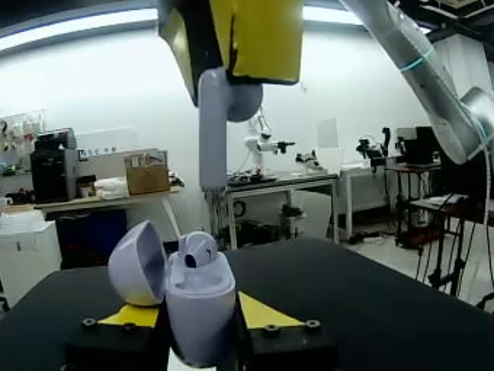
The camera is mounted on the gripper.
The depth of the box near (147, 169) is 245.0 centimetres.
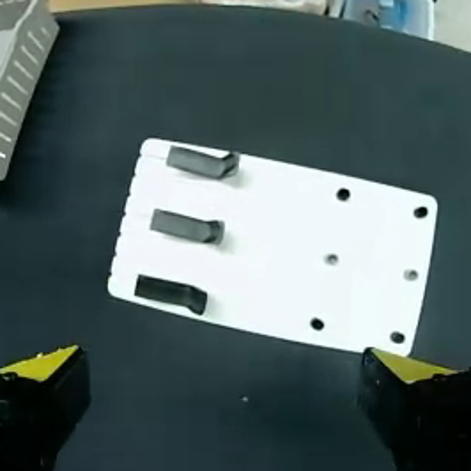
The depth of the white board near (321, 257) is 33.1 centimetres.
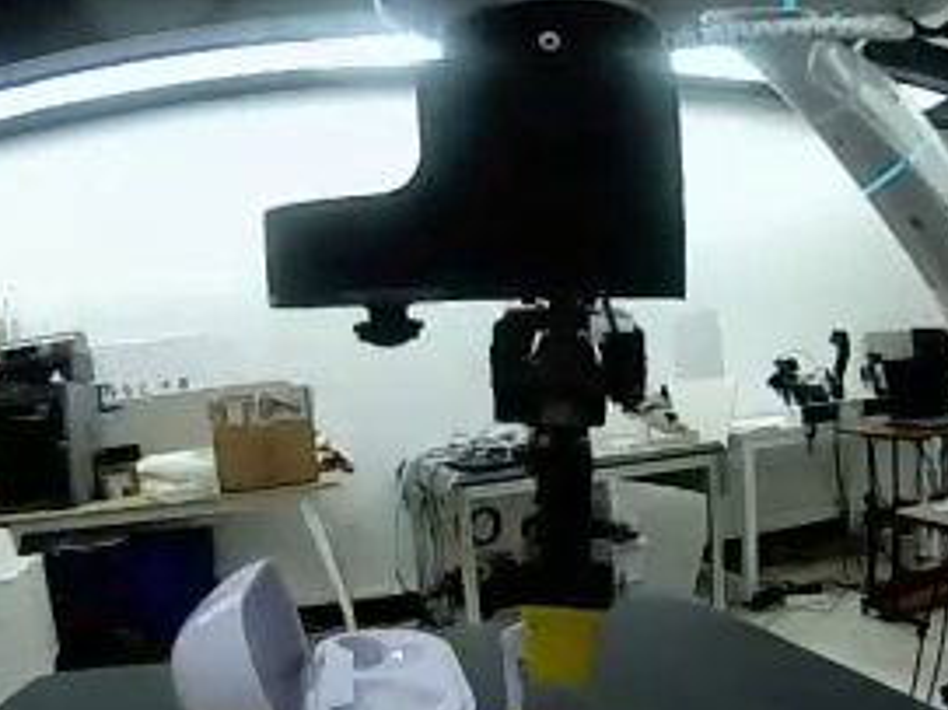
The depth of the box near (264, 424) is 244.7 centimetres.
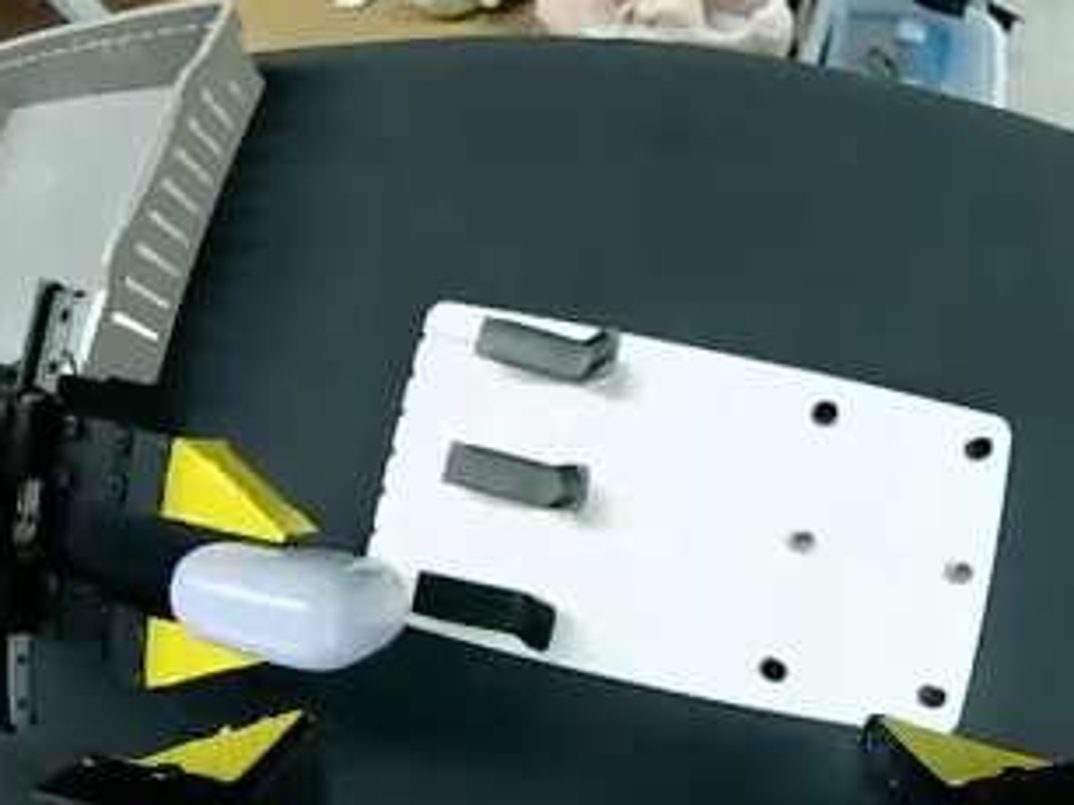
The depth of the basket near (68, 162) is 43.1 centimetres.
